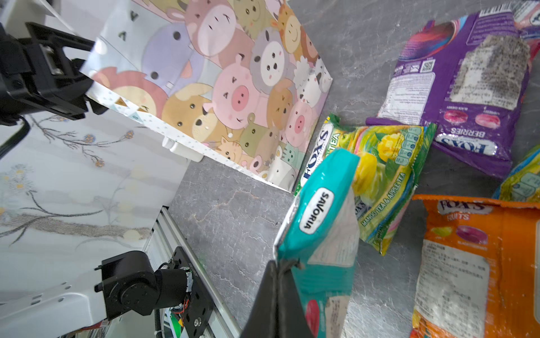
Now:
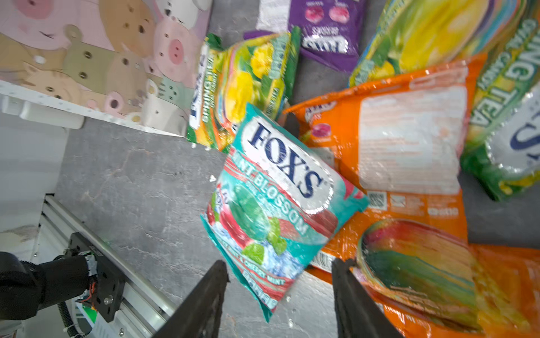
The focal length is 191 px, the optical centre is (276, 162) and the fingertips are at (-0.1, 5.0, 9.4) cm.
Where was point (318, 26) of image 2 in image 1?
[460, 128]
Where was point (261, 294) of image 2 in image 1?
out of view
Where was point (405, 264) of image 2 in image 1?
out of view
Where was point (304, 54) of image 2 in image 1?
[436, 147]
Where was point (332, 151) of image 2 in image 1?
[488, 263]
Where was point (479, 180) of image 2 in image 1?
out of view
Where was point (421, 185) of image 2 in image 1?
out of view
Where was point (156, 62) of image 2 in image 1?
[286, 133]
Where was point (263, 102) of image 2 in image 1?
[385, 183]
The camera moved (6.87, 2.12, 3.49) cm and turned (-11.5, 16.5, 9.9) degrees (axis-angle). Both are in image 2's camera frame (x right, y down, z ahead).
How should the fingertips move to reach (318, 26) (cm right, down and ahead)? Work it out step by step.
In image 1: (460, 128)
Lens distortion: small
Without the rotation = (460, 128) rotated by (11.5, -16.5, -9.9) degrees = (373, 74)
Shift in x = 373 - 318 = 55 px
Pixels from centre = 373 - 276 = 97 px
Depth = (focal length × move right - pixels from centre × move ahead) / shift = (191 × 6.87 - 97 × 3.49) / 55 = (1312.17 - 338.53) / 55 = 973.64 / 55 = 17.7 cm
Right of the camera ≈ 3.8 cm
Down from the camera ≈ -11.8 cm
Offset = (right, down, depth) - fingertips = (3.8, -11.8, 17.7) - (-0.1, 5.0, 9.4) = (3.9, -16.8, 8.3) cm
Between the fingers? no
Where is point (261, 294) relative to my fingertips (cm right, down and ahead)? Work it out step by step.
In image 1: out of view, so can't triangulate
Estimated depth ≈ 17.5 cm
Right of the camera ≈ -1.4 cm
Down from the camera ≈ 11.3 cm
Offset = (right, down, depth) - fingertips = (-1.4, 11.3, 17.5) - (-0.1, 5.0, 9.4) = (-1.3, 6.3, 8.1) cm
Between the fingers? no
